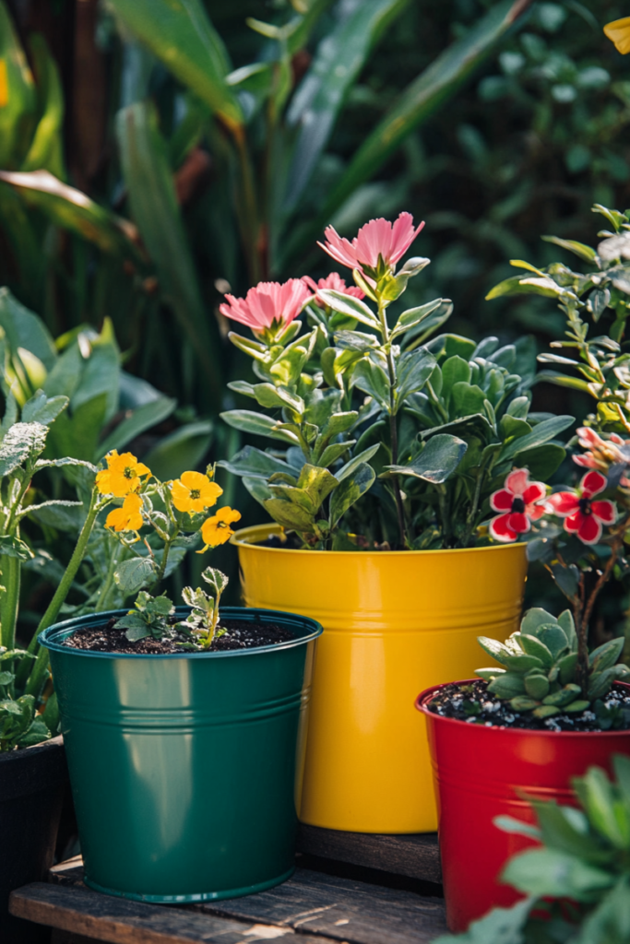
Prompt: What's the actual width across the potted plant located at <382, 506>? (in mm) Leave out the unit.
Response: 191

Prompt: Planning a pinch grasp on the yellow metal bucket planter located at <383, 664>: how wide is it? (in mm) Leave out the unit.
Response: 159

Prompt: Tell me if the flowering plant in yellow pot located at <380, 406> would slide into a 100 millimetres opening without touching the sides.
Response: no

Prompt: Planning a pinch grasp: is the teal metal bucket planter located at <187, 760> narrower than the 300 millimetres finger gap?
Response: yes

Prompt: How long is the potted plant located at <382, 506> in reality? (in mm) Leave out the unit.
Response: 348

